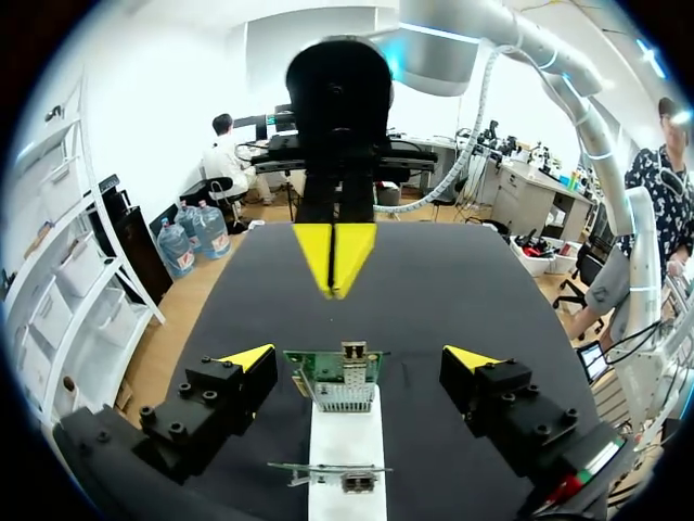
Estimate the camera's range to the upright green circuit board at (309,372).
Estimated at 15.6 centimeters.
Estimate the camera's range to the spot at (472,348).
Estimated at 29.7 centimeters.
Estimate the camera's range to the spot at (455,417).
Estimated at 21.9 centimeters.
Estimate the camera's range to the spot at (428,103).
Estimated at 217.5 centimeters.
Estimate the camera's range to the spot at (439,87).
Estimated at 17.1 centimeters.
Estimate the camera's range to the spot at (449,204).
Estimated at 176.2 centimeters.
